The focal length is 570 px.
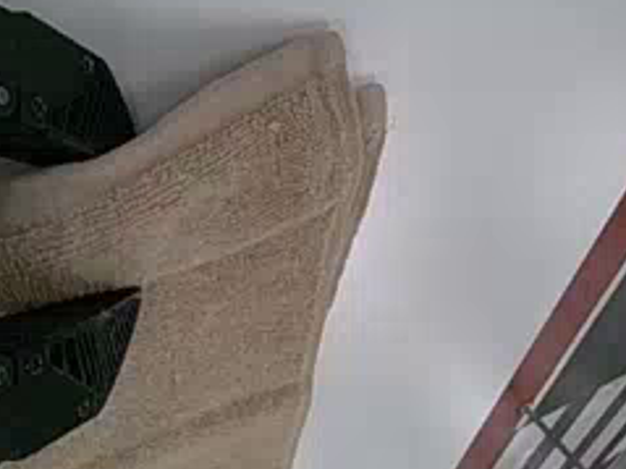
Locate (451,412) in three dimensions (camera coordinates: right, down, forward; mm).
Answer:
(129, 165, 519)

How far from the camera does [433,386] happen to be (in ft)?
1.523

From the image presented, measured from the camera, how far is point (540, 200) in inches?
14.54

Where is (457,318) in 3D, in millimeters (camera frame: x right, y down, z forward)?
(106, 62, 413)

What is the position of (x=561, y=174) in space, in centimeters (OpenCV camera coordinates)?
(16.2, -3.9, 36.1)

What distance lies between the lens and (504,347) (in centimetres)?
48.5

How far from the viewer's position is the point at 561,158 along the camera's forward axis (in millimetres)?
351

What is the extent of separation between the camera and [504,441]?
375.3 centimetres

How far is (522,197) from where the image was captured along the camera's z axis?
357 millimetres

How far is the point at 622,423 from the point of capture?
214.05 inches

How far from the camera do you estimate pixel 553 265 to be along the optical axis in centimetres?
43.4

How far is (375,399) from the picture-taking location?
428mm
